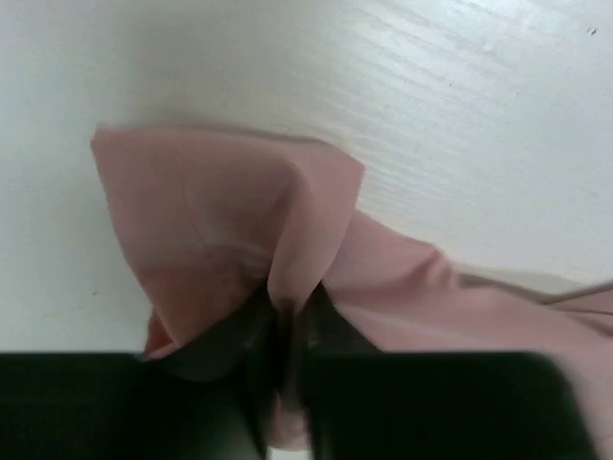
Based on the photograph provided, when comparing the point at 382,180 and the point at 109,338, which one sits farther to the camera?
the point at 109,338

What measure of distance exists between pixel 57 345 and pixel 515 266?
17.7 centimetres

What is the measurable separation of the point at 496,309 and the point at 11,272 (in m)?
0.17

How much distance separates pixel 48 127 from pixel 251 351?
0.09 meters

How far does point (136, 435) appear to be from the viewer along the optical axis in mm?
37

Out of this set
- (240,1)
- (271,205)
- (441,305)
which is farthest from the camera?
(441,305)

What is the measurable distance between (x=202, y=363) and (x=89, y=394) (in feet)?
0.14

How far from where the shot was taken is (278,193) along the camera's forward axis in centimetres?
12.6

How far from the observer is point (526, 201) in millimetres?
136

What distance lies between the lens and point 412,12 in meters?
0.11

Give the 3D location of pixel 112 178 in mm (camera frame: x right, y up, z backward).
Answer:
(-58, 16, -126)

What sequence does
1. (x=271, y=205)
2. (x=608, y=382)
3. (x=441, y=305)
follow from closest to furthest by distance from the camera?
1. (x=271, y=205)
2. (x=441, y=305)
3. (x=608, y=382)

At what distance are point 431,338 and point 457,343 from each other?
0.41 inches

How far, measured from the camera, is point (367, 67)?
0.11m

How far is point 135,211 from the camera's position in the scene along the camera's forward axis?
0.13 metres

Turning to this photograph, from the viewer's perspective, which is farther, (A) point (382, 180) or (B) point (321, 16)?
(A) point (382, 180)

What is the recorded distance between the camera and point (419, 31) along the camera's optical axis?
0.358ft

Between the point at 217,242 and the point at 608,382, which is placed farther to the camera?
the point at 608,382

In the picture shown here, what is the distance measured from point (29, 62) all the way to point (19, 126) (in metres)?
0.02

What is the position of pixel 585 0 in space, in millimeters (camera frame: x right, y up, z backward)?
(71, 58, -106)

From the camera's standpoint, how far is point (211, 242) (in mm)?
136

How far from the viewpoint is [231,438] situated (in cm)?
6.1

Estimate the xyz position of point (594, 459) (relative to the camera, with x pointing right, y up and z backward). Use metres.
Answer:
(0.020, -0.016, -0.029)
